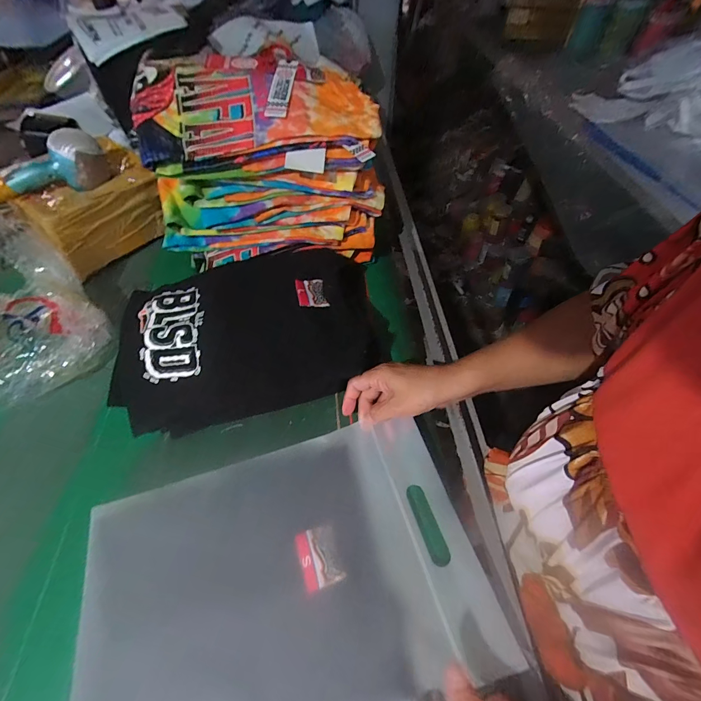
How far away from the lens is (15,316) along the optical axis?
484 millimetres

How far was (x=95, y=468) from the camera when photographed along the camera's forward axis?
399mm

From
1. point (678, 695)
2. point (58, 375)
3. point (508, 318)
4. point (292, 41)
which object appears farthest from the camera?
point (508, 318)

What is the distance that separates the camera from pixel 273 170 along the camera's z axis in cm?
42.2

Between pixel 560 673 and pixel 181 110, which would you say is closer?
pixel 560 673

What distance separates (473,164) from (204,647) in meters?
2.390

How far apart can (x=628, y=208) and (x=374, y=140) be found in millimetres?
621

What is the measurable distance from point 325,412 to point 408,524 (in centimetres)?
15.7

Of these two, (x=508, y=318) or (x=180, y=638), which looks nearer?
(x=180, y=638)

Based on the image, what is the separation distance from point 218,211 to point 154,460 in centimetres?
33.7

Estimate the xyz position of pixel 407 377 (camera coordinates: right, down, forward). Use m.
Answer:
(0.061, 0.029, 0.355)

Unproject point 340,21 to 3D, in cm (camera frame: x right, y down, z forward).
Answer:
(-3.0, -100.8, 101.8)

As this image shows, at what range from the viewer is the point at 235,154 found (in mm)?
411

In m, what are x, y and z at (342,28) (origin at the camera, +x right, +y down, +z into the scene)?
(-0.025, -0.998, 1.029)

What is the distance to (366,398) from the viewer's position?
0.400 m

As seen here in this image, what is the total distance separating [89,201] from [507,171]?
6.716 feet

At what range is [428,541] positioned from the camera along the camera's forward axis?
33.5cm

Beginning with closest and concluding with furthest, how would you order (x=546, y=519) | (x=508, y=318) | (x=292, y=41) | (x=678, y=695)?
(x=678, y=695), (x=546, y=519), (x=292, y=41), (x=508, y=318)

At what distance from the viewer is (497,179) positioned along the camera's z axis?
6.414 feet

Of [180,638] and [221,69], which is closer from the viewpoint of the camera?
[180,638]

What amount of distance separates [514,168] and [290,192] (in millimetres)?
1886

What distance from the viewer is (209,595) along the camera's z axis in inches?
11.85

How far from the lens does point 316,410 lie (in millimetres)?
426
